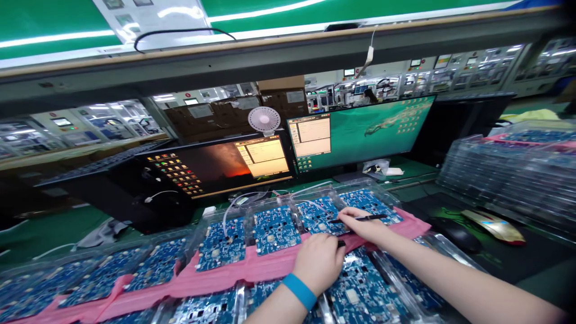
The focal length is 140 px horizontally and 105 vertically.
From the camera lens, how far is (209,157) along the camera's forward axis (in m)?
0.476

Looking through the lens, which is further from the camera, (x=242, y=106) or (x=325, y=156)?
(x=242, y=106)

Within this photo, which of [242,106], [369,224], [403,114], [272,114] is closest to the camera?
[369,224]

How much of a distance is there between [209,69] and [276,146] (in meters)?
0.324

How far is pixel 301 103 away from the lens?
83.2 cm

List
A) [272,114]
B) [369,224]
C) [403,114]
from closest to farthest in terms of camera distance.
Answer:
[369,224] < [272,114] < [403,114]

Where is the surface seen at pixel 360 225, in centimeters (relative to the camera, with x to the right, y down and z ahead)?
(12.5, 15.9, 26.8)

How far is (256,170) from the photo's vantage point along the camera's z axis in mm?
553

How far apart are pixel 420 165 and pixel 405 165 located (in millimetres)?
63

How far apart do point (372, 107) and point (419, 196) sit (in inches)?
18.34

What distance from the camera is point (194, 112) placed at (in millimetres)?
752

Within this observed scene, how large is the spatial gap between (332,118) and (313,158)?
20.9 cm

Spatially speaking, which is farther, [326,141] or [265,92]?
[265,92]

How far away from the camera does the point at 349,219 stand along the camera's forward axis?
0.936 feet

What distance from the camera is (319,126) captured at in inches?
19.19

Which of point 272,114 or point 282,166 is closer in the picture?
point 272,114

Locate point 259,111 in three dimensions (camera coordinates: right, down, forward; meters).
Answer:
(-0.098, -0.191, 0.412)

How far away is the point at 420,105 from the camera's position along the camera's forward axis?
0.506 meters

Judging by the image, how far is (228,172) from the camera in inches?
20.90

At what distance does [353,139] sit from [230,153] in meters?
0.458

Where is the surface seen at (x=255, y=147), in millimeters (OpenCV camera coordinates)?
(-130, -66, 487)

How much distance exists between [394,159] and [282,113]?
2.402 ft

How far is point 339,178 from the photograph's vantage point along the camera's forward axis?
669mm
